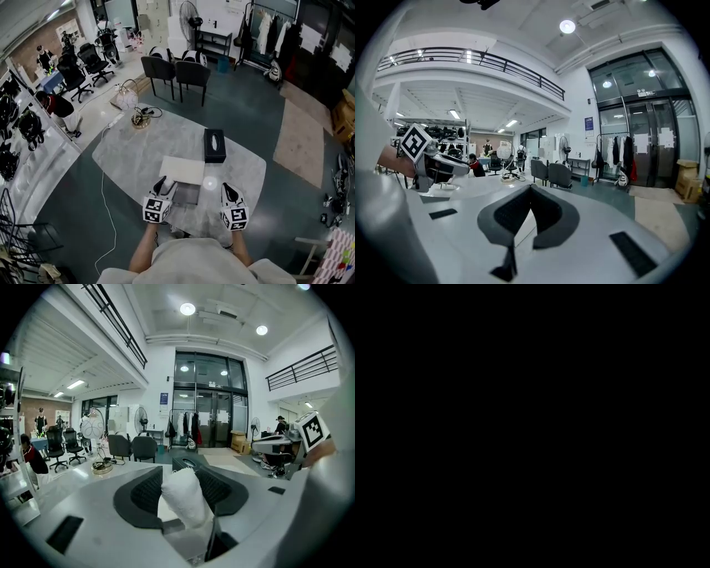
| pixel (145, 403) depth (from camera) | 3.0 m |
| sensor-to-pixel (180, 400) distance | 3.3 m |
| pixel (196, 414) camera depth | 2.9 m |
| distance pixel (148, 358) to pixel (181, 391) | 2.1 m |
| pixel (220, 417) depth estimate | 3.4 m |
